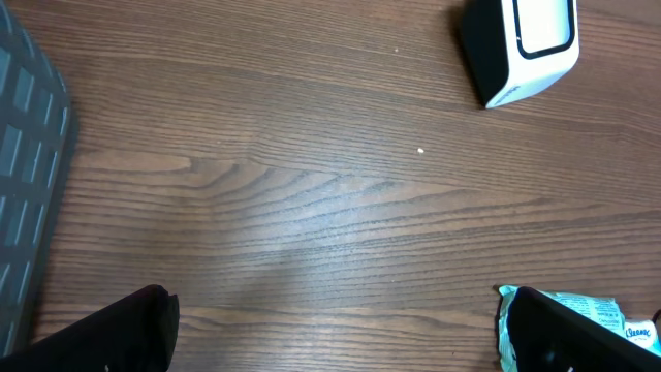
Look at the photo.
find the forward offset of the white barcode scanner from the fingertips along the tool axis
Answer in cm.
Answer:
26.4 cm
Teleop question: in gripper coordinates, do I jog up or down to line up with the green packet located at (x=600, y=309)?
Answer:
down
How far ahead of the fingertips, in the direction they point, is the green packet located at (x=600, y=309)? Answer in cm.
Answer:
16.7 cm
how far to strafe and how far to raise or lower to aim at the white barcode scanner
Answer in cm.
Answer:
17.2 cm to the right / 6.6 cm up
